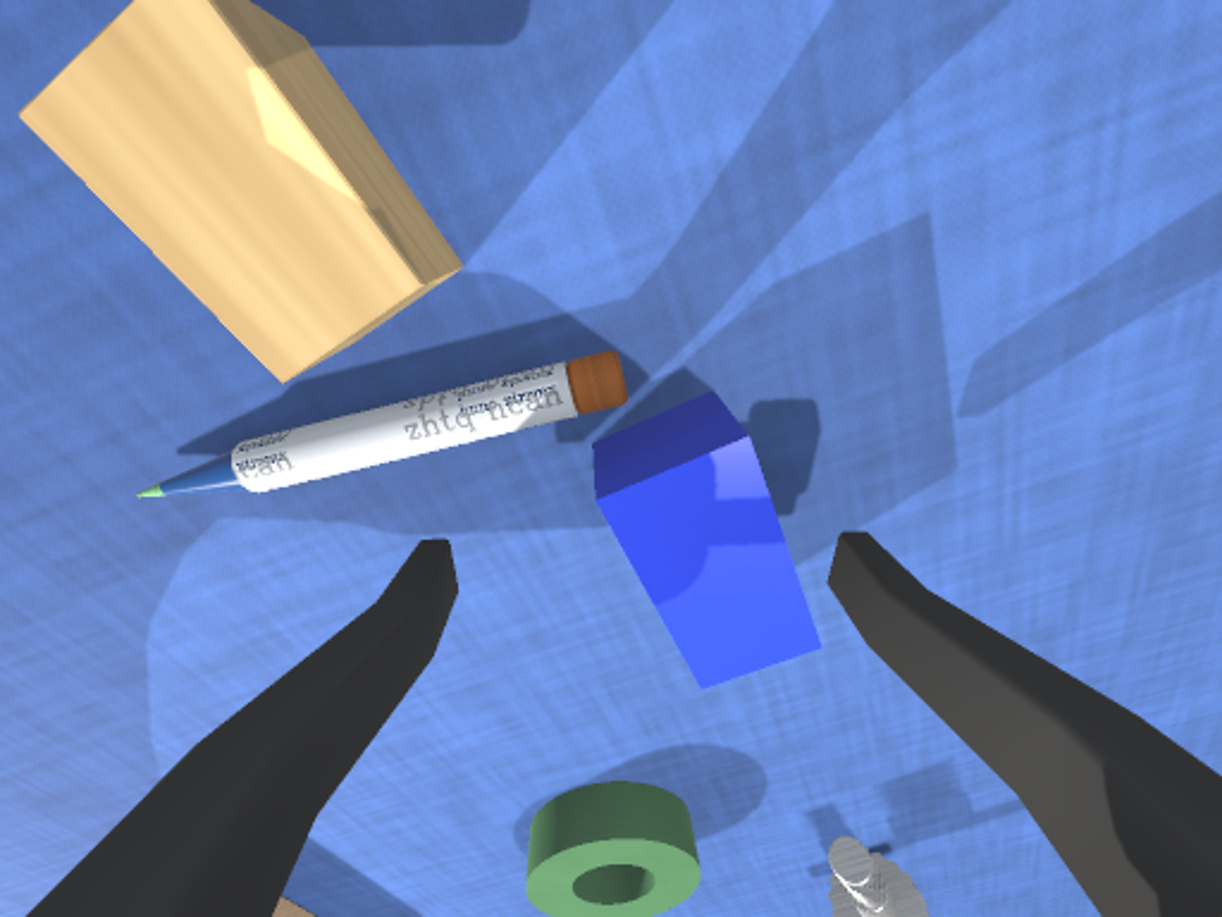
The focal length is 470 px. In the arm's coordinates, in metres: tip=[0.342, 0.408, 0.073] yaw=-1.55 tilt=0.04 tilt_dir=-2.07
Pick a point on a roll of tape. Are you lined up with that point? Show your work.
Roll of tape: at (612, 837)
Spot straight below the gripper: (635, 508)
Gap right in the image ~ -0.008 m
Gap up in the image ~ -0.124 m
Image right, in the arm's axes = (cos(yaw), sin(yaw)) = (cos(-1.55), sin(-1.55)) = (0.021, -1.000)
Image up, in the arm's axes = (-sin(yaw), cos(yaw)) = (1.000, 0.021)
Move = gap right * image right + gap up * image up = -0.008 * (0.021, -1.000) + (-0.124) * (1.000, 0.021) = (-0.124, 0.005) m
New position = tip + move = (0.342, 0.408) + (-0.124, 0.005) = (0.218, 0.413) m
Distance to move = sqrt((-0.124)**2 + 0.005**2) = 0.124 m
Lined up (within 0.02 m)? 0.124 >= 0.02, so no
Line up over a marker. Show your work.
Marker: at (409, 428)
Spot straight below the gripper: (635, 508)
Gap right in the image ~ -0.049 m
Gap up in the image ~ 0.030 m
Image right, in the arm's axes = (cos(yaw), sin(yaw)) = (cos(-1.55), sin(-1.55)) = (0.021, -1.000)
Image up, in the arm's axes = (-sin(yaw), cos(yaw)) = (1.000, 0.021)
Move = gap right * image right + gap up * image up = -0.049 * (0.021, -1.000) + 0.030 * (1.000, 0.021) = (0.029, 0.050) m
New position = tip + move = (0.342, 0.408) + (0.029, 0.050) = (0.371, 0.458) m
Distance to move = sqrt(0.029**2 + 0.050**2) = 0.058 m
Already lined up (within 0.02 m)? 0.058 >= 0.02, so no
